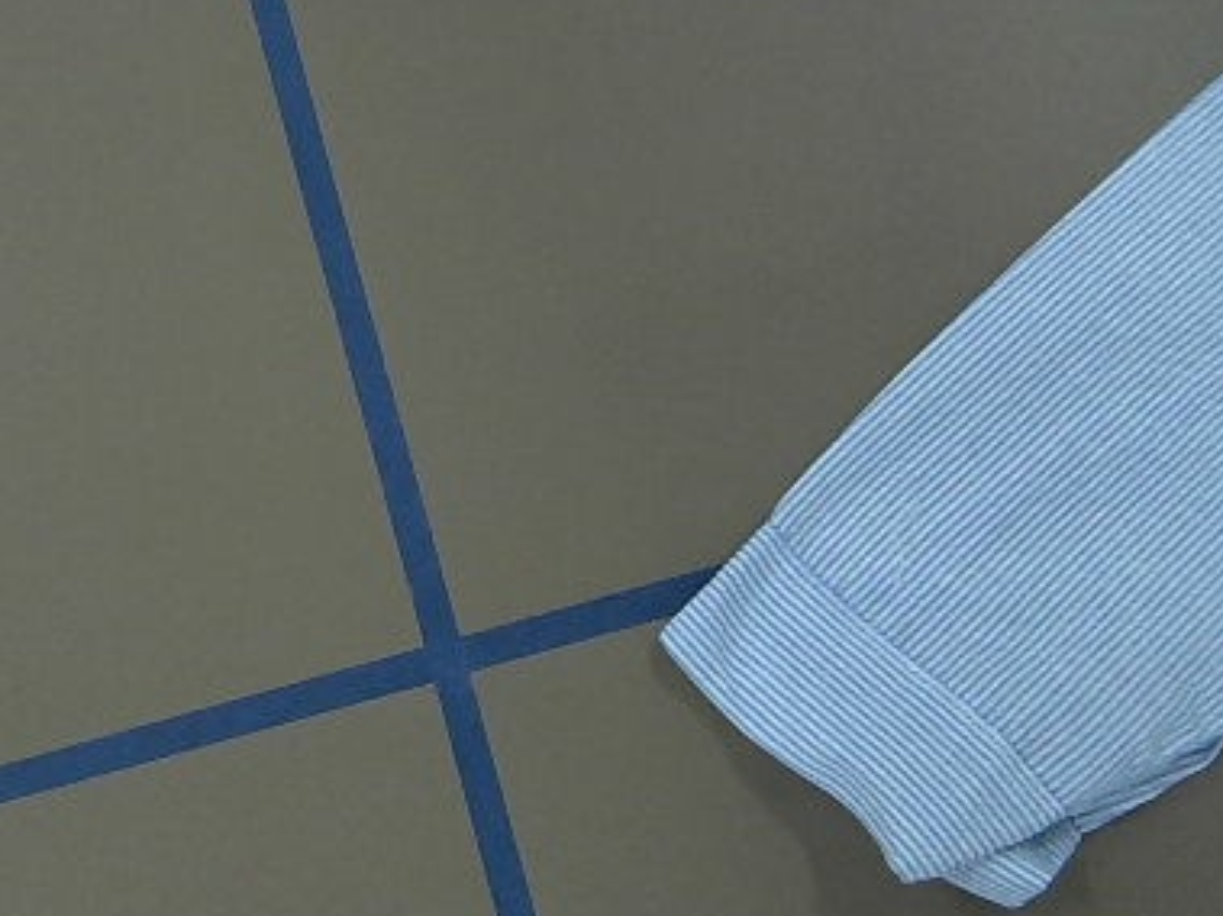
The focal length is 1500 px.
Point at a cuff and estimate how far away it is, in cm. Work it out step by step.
Location: (782, 656)
Edges: (712, 583), (997, 849)
Span in the image = sqrt((997 - 712)**2 + (849 - 583)**2) = 390 px
Actual span ~ 9.6 cm
Distance = focal length * actual span / span in the image = 1500 * 9.6 / 390 = 36.9 cm
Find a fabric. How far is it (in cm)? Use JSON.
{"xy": [1179, 478], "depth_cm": 40.6}
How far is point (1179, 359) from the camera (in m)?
0.408
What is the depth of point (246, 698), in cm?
40.9
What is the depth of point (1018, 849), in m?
0.380
